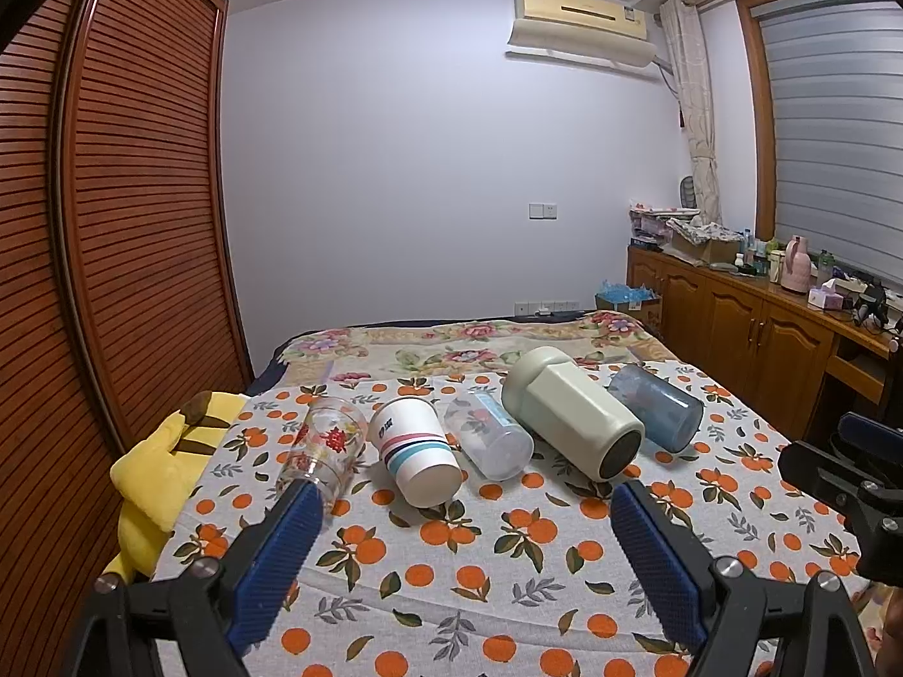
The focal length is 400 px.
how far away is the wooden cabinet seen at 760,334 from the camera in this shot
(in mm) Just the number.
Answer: 1300
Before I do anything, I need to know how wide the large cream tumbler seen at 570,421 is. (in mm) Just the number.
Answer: 73
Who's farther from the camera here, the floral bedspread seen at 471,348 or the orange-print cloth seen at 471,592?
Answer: floral bedspread
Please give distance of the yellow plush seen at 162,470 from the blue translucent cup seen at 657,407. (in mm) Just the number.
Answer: 649
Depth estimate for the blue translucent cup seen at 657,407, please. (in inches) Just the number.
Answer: 14.6
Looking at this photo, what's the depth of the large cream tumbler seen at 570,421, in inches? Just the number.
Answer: 13.3
